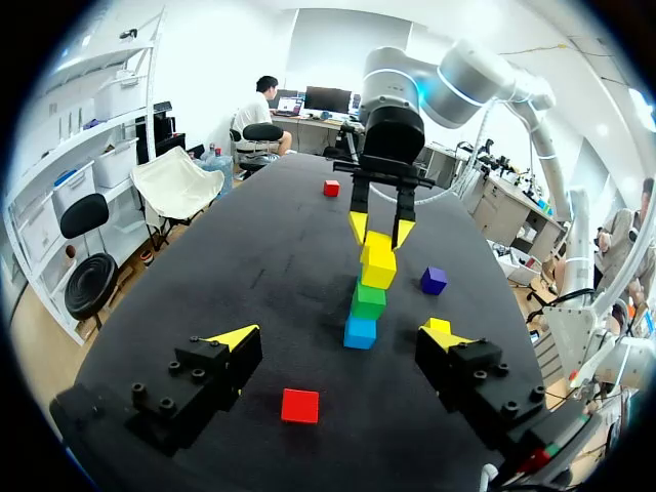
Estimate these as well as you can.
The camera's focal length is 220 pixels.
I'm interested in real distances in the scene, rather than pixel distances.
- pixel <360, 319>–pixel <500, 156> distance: 2450 millimetres
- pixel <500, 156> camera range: 1637 millimetres
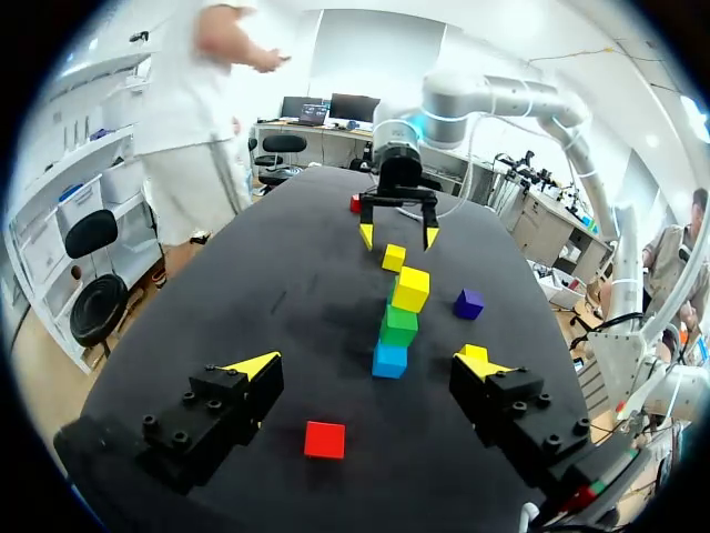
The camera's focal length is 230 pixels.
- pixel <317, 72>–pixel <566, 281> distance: 4035 millimetres
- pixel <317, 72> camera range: 2392 millimetres
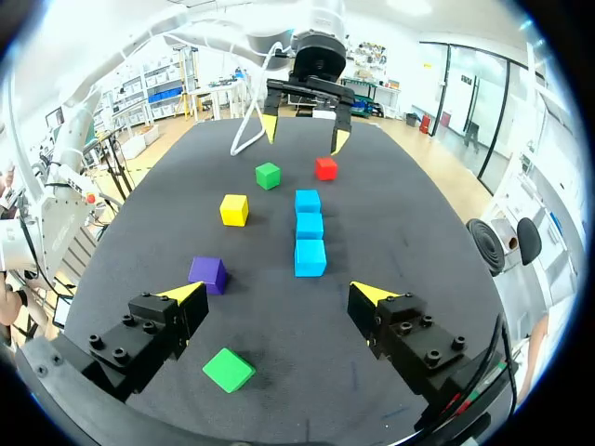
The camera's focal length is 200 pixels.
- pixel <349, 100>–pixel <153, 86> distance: 4816 millimetres
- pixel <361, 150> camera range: 450 millimetres
